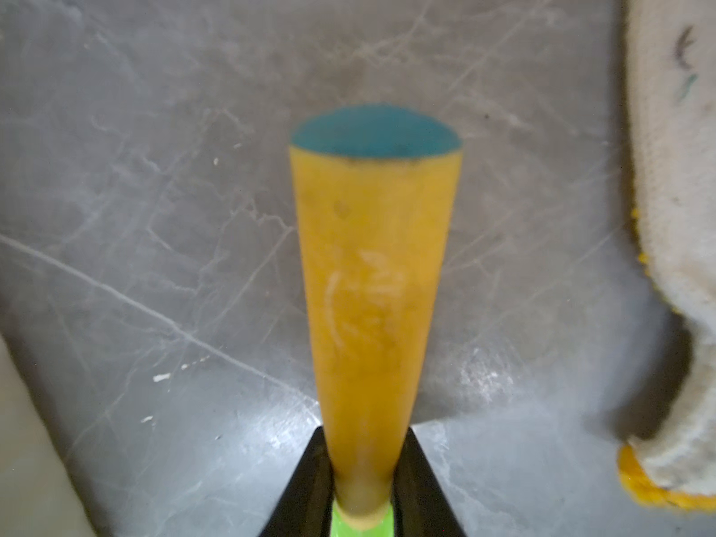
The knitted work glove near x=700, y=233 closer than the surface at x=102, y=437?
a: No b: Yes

b

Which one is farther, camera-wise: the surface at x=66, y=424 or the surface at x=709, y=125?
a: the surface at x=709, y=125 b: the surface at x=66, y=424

b

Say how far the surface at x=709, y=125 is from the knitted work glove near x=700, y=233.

1.0 in

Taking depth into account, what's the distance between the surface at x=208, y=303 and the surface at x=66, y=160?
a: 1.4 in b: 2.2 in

b

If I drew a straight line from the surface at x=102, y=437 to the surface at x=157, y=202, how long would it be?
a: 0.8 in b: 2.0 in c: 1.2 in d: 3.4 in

d

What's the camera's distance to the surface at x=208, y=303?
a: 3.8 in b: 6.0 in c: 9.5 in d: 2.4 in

a

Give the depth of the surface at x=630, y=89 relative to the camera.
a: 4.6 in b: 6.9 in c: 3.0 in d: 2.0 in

c

